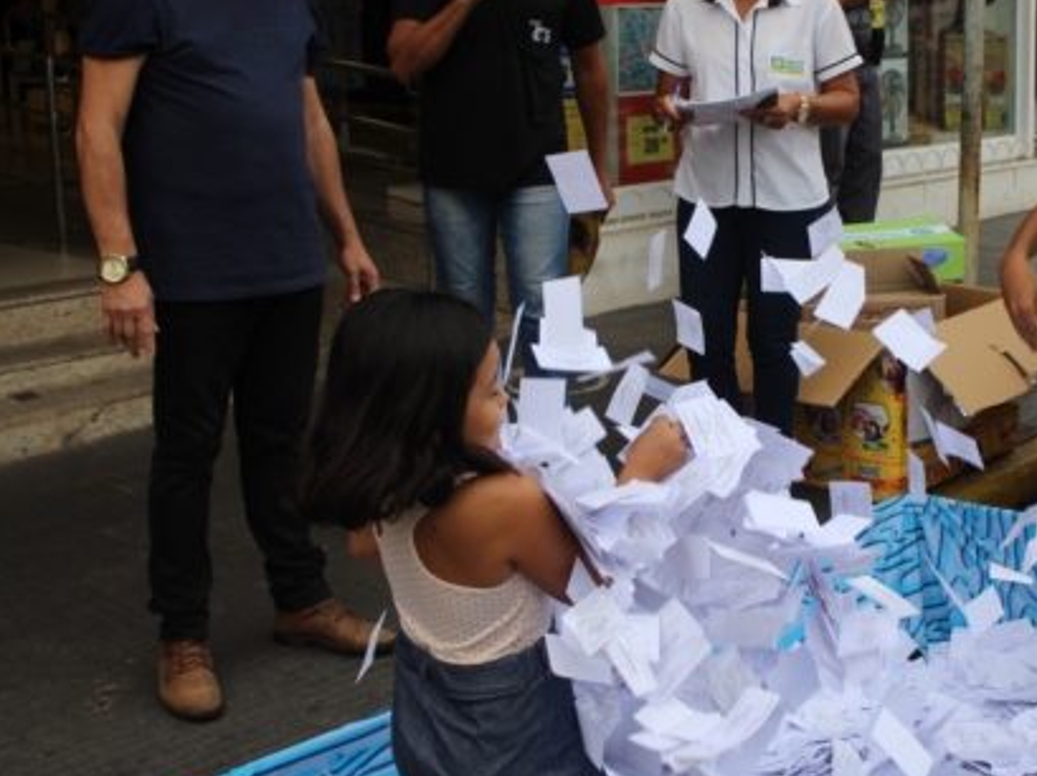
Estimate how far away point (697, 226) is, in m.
4.762
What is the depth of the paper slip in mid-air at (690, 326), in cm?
438.7
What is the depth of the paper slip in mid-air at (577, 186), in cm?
442.6
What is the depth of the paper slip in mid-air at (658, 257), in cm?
456.2
